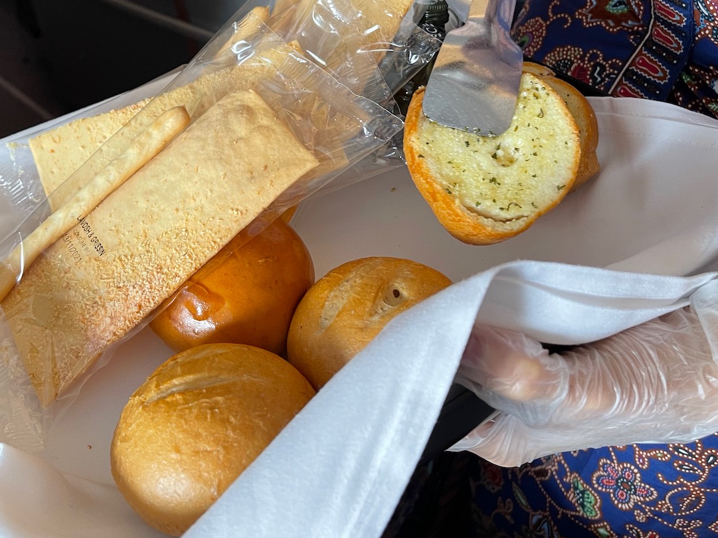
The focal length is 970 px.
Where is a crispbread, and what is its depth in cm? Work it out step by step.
Location: (152, 237)
Endpoints: (23, 357), (277, 117)
Apparent size = sqrt((277 - 23)^2 + (357 - 117)^2) = 349 px
Real size: about 14.1 cm
Depth = focal length * real size / apparent size = 970 * 14.1 / 349 = 39.2 cm
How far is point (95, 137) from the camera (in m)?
0.436
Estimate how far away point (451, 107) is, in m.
0.415
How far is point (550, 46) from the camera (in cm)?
51.5
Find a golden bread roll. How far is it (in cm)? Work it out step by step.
Location: (495, 165)
Endpoints: (419, 190), (580, 139)
Apparent size = sqrt((580 - 419)^2 + (190 - 139)^2) = 169 px
Real size: about 7.3 cm
Depth = focal length * real size / apparent size = 970 * 7.3 / 169 = 41.9 cm
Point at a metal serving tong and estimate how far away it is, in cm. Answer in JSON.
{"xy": [479, 57], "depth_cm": 41.1}
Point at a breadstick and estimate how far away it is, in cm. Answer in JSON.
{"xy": [78, 206], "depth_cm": 40.0}
